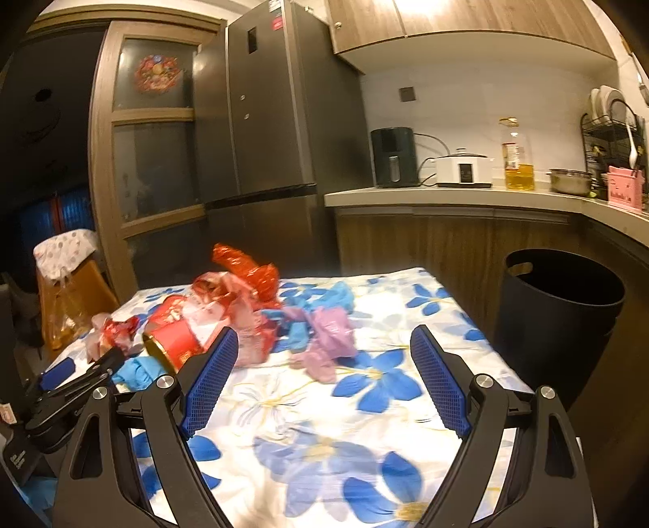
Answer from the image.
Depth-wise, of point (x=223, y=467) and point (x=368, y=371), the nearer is point (x=223, y=467).
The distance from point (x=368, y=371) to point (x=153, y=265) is 49.6 inches.
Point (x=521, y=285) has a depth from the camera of 9.2 inches.
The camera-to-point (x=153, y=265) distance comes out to 42.8 inches.
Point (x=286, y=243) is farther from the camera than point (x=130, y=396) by 37.1 inches.
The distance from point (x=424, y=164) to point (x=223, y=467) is 53.4 inches.
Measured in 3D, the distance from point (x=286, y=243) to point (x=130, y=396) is 37.6 inches.
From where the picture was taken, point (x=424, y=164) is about 45.0 inches away.
